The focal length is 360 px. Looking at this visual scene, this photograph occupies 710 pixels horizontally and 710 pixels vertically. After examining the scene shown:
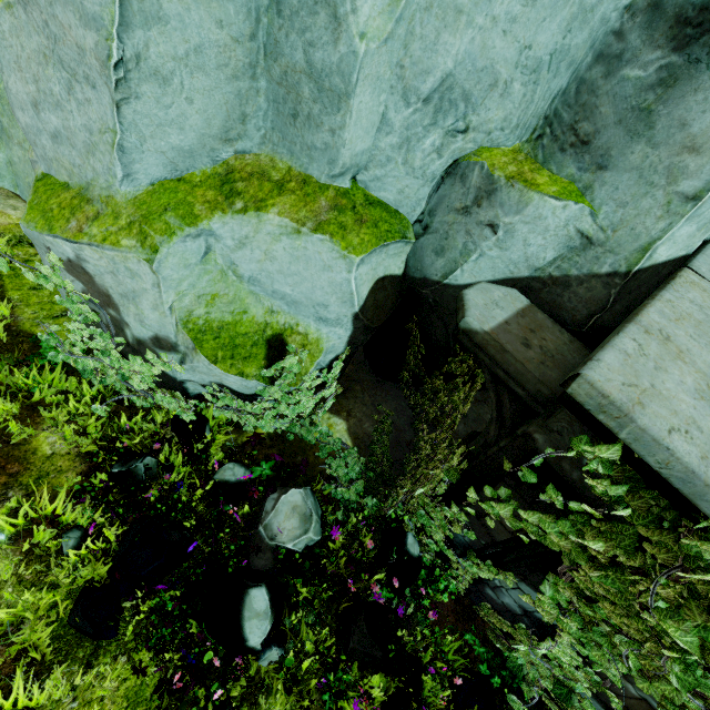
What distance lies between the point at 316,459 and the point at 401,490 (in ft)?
4.40

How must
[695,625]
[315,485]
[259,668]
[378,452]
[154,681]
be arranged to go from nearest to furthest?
[695,625] < [154,681] < [259,668] < [315,485] < [378,452]

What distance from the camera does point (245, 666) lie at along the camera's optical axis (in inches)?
143

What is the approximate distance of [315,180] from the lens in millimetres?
3963

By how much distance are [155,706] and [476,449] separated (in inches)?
150

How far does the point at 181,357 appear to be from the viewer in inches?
171

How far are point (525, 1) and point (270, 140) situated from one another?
8.49 feet

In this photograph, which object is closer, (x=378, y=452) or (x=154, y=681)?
(x=154, y=681)

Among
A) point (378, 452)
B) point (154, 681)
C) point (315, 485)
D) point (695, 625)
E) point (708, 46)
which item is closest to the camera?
point (695, 625)

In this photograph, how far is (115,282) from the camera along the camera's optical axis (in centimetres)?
405

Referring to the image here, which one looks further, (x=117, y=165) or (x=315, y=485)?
(x=315, y=485)

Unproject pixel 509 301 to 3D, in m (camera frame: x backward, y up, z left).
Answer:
(-3.29, 0.50, -1.43)

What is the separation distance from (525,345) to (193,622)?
415cm

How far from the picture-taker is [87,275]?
420 cm

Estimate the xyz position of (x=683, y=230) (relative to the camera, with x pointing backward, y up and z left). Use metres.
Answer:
(-3.21, 1.13, -2.97)

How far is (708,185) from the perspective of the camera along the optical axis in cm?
292

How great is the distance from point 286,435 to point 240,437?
68 centimetres

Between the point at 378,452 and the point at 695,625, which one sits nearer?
the point at 695,625

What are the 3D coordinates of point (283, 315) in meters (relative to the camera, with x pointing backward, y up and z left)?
(-4.62, 0.51, 0.93)

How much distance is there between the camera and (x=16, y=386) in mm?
4137

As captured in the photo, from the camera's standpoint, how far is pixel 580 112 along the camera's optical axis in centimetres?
330

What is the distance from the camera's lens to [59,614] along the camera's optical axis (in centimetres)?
331

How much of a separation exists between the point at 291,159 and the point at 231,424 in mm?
3634
